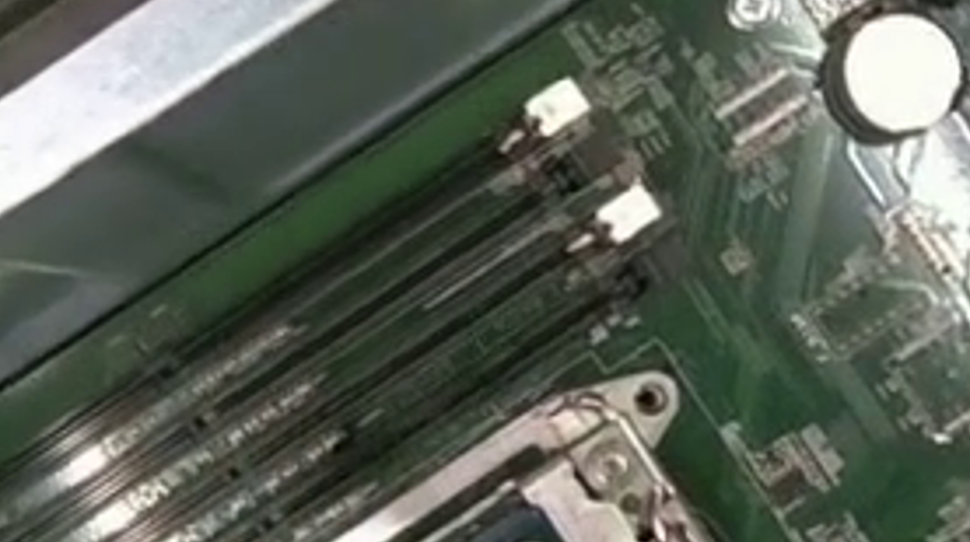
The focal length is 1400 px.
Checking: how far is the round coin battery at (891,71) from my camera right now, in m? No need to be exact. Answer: 0.24 m
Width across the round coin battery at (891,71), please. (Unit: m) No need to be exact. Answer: 0.02 m
